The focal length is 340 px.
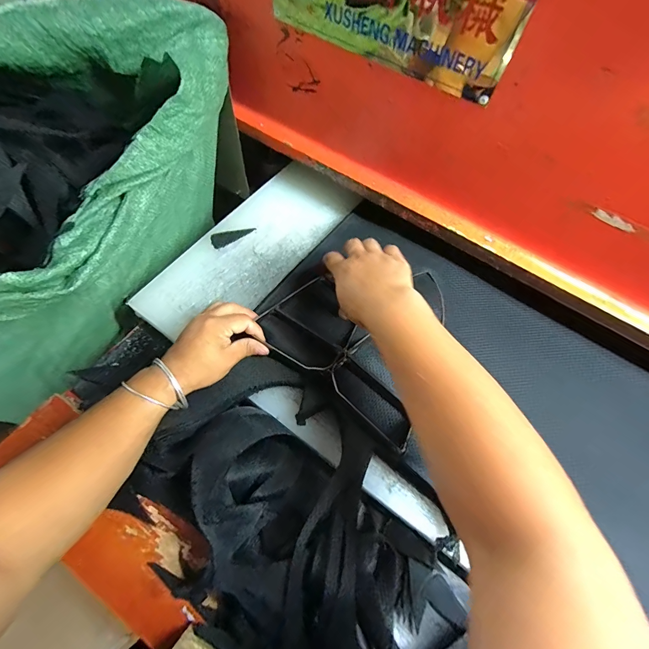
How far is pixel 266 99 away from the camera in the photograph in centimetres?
50.4

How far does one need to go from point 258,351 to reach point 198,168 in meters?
0.322

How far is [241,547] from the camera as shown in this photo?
333 millimetres

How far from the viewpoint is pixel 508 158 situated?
382 mm

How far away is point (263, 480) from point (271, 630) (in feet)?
0.429

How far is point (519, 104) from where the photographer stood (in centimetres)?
33.2

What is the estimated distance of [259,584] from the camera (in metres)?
0.313

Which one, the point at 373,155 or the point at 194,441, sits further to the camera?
the point at 373,155

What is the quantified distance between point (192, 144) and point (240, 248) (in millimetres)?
155

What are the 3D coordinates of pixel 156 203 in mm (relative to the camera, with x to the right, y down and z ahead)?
(-237, -171, 479)

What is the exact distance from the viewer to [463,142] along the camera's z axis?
41.0 cm

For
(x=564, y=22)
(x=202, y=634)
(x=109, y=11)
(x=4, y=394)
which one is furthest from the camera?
(x=4, y=394)

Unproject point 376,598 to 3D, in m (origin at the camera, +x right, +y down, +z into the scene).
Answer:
(0.056, 0.292, 0.362)

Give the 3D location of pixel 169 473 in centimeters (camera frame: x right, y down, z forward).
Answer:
(-17.5, 16.9, 38.3)

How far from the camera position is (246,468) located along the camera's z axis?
0.386m

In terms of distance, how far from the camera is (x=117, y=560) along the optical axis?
1.176 ft

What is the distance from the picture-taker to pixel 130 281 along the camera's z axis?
1.706 ft

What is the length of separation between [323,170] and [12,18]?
375 mm

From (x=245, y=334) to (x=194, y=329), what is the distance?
0.060m

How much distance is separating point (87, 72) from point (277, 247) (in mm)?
340

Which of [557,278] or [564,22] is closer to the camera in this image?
[564,22]

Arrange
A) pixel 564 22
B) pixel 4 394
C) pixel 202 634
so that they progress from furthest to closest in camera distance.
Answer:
1. pixel 4 394
2. pixel 202 634
3. pixel 564 22

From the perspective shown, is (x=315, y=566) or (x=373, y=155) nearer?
(x=315, y=566)
